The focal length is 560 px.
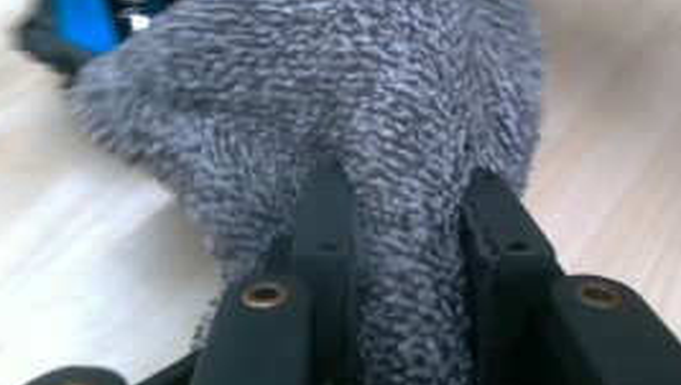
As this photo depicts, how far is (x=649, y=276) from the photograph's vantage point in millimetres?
190

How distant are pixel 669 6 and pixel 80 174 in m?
0.250

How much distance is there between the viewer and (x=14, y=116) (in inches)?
6.40

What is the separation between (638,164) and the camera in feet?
0.679

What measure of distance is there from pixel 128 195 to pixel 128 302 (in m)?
0.031

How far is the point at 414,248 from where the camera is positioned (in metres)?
0.079

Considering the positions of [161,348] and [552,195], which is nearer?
[161,348]

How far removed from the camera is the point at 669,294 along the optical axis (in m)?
0.190

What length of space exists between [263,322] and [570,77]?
0.625 feet

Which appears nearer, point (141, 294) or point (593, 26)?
point (141, 294)

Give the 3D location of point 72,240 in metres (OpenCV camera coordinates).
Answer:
(-0.074, 0.013, 0.154)

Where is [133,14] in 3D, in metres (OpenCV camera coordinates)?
(-0.057, -0.050, 0.152)

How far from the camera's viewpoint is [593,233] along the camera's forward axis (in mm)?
192

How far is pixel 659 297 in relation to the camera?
0.619 feet

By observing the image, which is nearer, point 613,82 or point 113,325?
point 113,325

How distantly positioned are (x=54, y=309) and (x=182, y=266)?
34 mm

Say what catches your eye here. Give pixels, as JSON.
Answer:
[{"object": "grey fuzzy cloth", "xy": [368, 85]}]

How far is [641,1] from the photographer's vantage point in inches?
9.43
